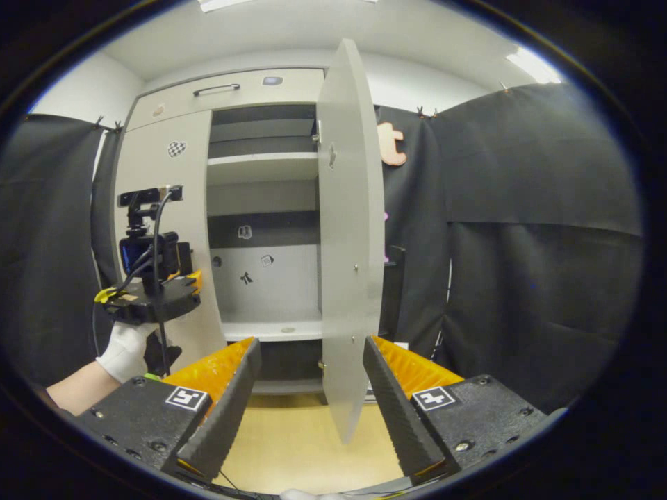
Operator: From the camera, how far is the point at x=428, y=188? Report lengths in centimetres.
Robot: 46.4 centimetres
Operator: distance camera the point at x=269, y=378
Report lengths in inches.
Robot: 14.1 inches
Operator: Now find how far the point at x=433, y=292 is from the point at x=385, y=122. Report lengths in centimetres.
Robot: 47.3 centimetres
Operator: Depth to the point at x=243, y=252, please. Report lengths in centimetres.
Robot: 40.3 centimetres
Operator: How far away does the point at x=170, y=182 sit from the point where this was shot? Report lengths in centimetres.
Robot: 15.5 centimetres
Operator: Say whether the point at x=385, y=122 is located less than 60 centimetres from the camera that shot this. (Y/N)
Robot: Y
